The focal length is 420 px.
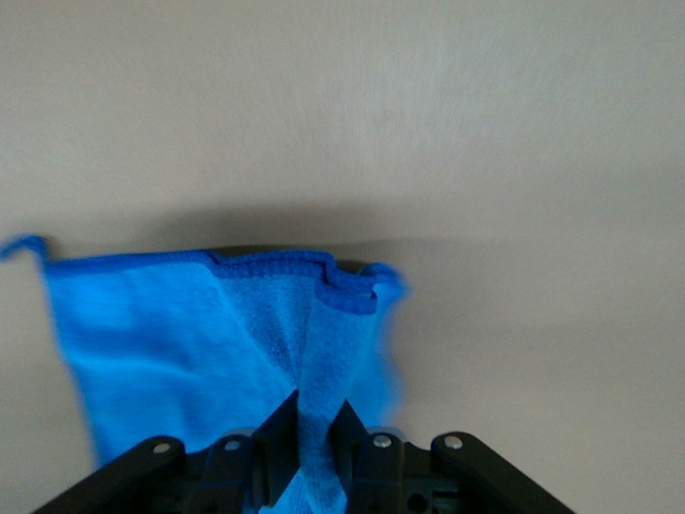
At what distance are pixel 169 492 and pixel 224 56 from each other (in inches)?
6.33

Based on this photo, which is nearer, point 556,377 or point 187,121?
point 187,121

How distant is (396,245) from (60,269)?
150 mm

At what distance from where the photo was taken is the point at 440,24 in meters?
0.17

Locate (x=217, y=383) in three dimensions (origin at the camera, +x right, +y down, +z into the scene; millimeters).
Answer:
(-61, 60, 197)

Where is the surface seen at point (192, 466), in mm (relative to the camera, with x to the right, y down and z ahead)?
(-40, 54, 106)

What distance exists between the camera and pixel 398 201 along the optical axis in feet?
0.62

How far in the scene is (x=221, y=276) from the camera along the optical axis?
17.4 cm

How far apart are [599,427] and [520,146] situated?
0.15m

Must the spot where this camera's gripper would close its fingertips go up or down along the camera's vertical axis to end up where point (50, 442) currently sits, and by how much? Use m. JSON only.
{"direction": "down", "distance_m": 0.038}

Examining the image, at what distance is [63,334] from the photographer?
0.620 ft

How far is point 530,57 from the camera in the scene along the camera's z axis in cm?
17.4

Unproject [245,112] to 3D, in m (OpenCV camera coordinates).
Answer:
(-0.044, -0.064, 0.181)

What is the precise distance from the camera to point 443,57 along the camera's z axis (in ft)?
0.57

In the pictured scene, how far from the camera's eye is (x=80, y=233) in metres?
0.19

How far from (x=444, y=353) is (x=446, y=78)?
12.8 cm

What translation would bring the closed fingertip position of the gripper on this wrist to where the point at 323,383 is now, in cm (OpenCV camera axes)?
(0.4, -2.0, -3.2)

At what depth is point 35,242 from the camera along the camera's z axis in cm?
19.3

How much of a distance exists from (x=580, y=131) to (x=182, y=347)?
20.5 cm

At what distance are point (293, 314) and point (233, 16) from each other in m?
0.13

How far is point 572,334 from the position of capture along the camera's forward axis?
0.668 feet

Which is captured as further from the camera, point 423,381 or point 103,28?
point 423,381

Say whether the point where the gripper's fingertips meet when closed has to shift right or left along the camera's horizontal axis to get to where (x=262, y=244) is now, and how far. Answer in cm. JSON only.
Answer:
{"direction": "left", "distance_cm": 2.8}

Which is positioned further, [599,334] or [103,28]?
[599,334]

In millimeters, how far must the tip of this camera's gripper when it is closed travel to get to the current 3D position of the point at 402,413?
68
